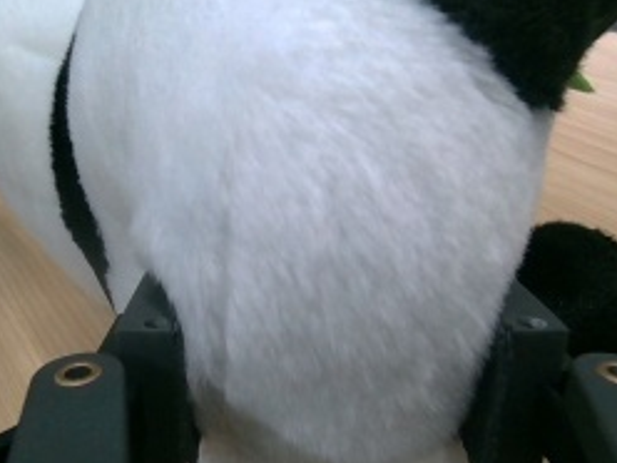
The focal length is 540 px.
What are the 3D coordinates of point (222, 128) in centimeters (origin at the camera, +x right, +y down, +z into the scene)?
(-1.2, -1.4, 7.2)

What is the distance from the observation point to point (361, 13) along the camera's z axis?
0.222 ft

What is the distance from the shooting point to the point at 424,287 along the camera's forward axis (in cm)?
7.1

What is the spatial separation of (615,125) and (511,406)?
0.963ft

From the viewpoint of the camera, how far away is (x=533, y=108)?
0.233ft

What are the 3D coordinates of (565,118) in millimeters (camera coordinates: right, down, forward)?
(151, -66, 330)

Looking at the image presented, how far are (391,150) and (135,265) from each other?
60 mm

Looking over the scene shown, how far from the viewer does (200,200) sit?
7.8cm

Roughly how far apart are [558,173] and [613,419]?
26.0 centimetres

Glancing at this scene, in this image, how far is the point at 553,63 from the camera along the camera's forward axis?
0.068 m

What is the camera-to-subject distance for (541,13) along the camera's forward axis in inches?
2.64

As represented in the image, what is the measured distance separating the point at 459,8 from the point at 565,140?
11.04 inches

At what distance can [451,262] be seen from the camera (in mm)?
71

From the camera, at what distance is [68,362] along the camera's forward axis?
6.9 centimetres

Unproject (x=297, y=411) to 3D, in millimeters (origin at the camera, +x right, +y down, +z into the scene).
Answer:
(-2, 26, 77)

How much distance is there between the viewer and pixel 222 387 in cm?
7.8

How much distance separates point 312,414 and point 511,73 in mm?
52

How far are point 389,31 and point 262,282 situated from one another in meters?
0.035
